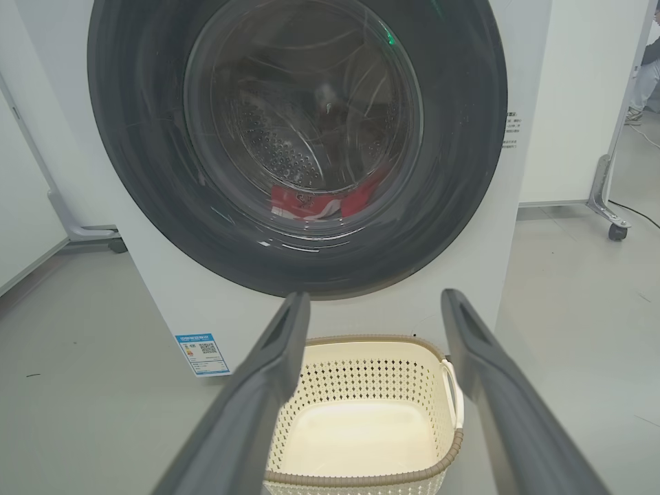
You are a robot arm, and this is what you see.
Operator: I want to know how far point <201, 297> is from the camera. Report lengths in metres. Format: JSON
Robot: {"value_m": 0.578}
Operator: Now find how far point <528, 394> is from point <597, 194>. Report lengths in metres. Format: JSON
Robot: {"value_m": 1.364}
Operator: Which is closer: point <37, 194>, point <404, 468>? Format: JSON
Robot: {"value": "point <404, 468>"}
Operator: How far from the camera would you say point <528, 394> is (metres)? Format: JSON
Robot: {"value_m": 0.063}
